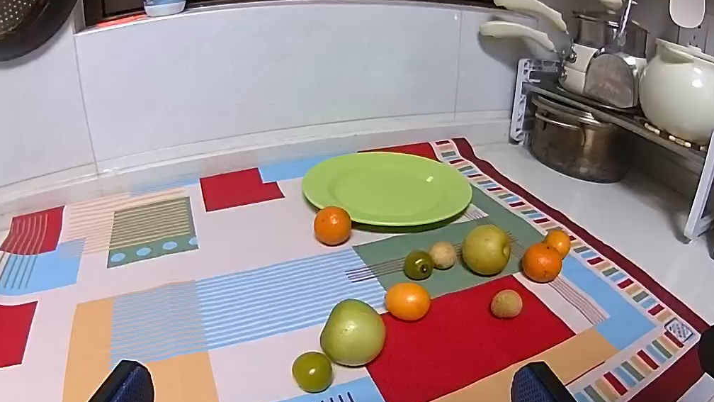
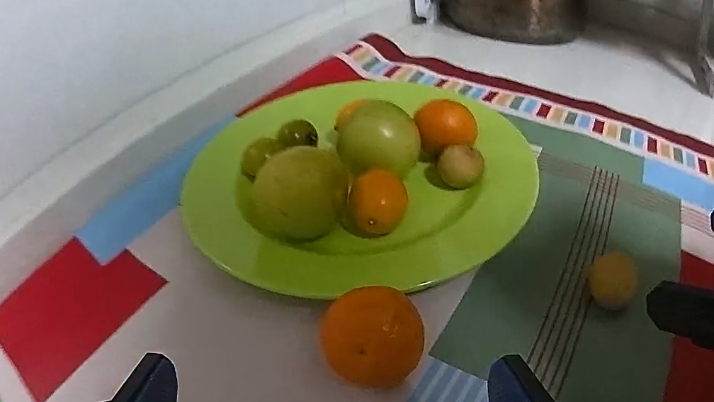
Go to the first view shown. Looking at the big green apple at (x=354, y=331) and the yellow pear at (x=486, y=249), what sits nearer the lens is the big green apple.
